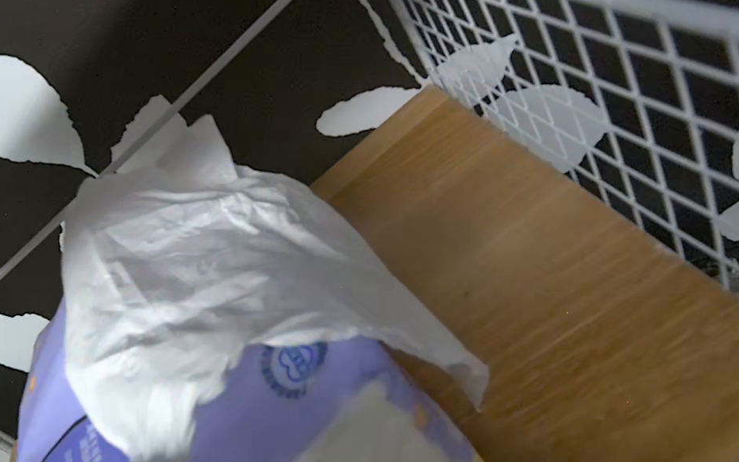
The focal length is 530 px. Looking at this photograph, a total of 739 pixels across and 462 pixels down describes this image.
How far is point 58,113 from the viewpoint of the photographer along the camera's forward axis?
313 mm

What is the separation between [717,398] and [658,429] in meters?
0.012

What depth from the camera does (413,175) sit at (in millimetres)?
225

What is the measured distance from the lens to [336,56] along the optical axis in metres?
0.322

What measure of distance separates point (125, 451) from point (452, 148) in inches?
6.36

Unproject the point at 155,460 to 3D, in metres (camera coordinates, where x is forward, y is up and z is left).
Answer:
(0.103, -0.045, 0.045)

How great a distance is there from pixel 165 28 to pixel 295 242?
215 mm

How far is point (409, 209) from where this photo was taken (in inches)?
8.40

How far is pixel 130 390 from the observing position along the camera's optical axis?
0.353ft

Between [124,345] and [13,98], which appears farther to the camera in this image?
[13,98]

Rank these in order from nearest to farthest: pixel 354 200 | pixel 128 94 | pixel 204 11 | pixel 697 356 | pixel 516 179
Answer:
pixel 697 356 < pixel 516 179 < pixel 354 200 < pixel 204 11 < pixel 128 94

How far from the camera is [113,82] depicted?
30.6 centimetres

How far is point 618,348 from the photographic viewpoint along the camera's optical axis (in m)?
0.144

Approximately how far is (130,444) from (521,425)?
0.307 feet

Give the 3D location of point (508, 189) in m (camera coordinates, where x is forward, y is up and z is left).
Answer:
(0.194, 0.012, -0.043)

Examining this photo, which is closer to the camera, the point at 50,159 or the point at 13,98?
the point at 13,98

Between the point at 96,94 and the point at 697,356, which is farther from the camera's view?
the point at 96,94

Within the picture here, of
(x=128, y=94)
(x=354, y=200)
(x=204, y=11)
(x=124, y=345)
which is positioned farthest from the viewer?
(x=128, y=94)

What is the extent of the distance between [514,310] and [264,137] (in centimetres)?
22.9

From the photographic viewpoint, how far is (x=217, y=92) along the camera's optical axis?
1.059 feet

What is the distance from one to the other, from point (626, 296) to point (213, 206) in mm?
106

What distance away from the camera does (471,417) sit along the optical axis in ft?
0.488

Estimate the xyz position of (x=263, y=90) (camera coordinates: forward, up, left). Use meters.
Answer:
(0.328, 0.081, 0.067)
